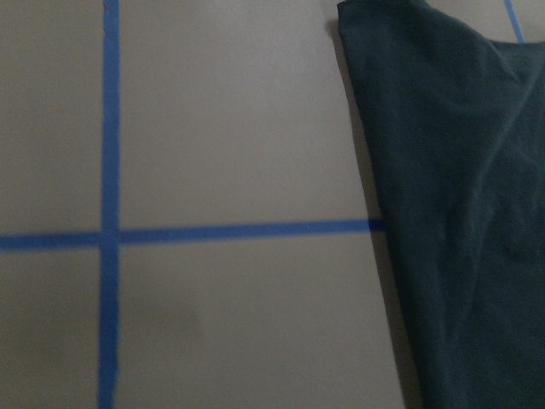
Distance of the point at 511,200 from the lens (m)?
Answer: 0.323 m, roughly.
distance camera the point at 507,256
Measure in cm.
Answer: The depth is 30.9 cm.
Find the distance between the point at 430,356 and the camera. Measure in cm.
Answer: I'd say 25.8 cm.
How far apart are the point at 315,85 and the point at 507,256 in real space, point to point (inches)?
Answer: Estimated: 7.9 in.
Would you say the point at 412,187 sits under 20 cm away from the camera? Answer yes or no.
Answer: no
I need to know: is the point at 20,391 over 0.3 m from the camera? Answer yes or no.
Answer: no
